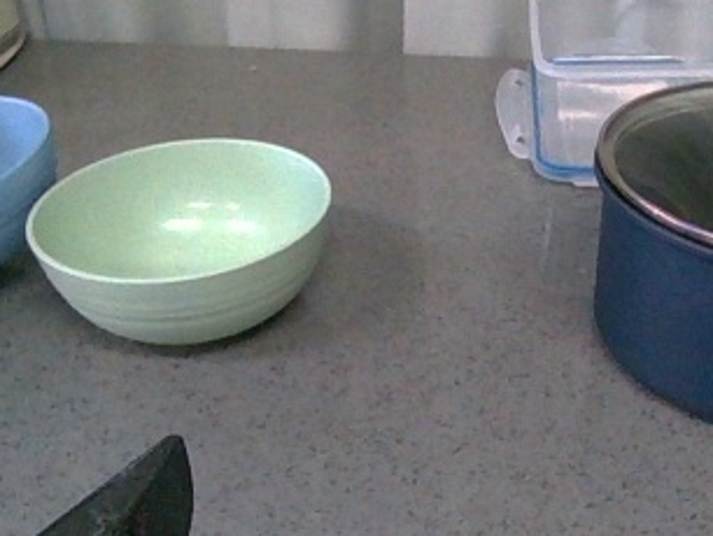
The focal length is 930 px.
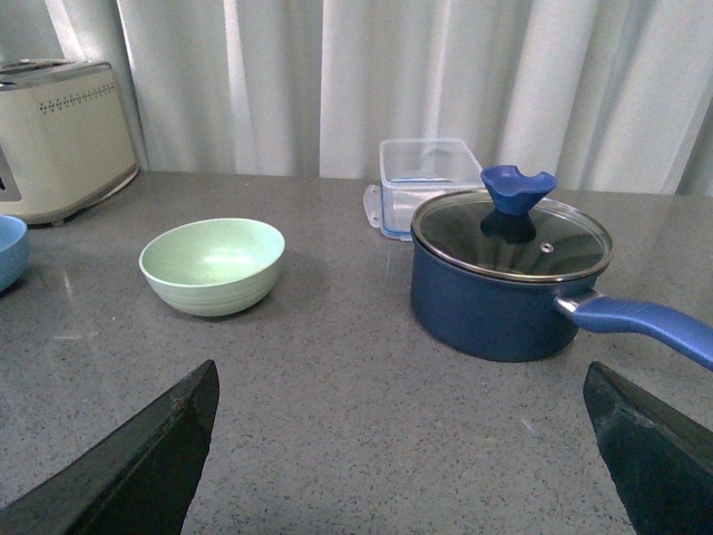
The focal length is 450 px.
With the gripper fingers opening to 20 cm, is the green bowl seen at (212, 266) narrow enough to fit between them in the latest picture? yes
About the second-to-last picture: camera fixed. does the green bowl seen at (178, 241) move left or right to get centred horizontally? right
